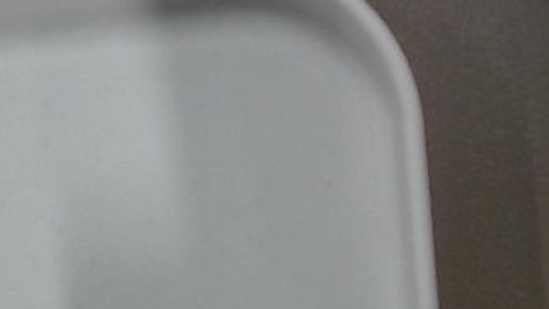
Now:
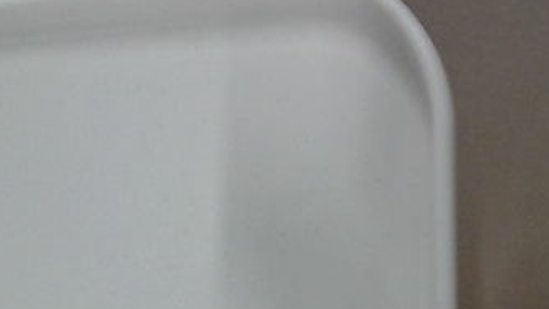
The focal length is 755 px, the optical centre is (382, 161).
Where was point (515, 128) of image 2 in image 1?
out of view
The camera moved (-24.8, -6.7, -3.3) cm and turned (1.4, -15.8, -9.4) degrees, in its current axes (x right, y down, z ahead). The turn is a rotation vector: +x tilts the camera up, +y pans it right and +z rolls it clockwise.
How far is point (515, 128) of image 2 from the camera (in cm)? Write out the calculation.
In image 1: out of view, so can't triangulate
Depth by eye ≈ 27.0 cm
